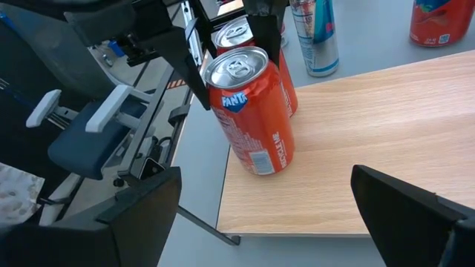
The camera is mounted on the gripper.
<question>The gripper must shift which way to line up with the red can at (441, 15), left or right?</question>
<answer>right</answer>
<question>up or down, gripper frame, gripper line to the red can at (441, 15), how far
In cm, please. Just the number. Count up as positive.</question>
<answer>9.2</answer>
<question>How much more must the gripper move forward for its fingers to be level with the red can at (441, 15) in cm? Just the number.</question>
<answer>24.0</answer>
